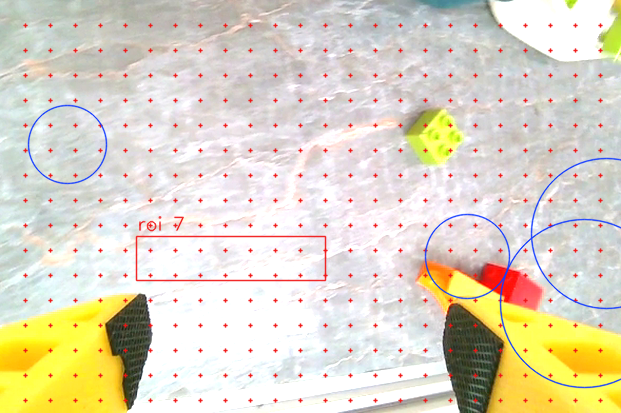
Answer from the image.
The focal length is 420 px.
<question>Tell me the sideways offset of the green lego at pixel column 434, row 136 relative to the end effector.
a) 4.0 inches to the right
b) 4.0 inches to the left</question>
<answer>a) 4.0 inches to the right</answer>
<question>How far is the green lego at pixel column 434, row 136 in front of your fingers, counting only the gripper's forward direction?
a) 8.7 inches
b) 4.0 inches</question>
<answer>a) 8.7 inches</answer>
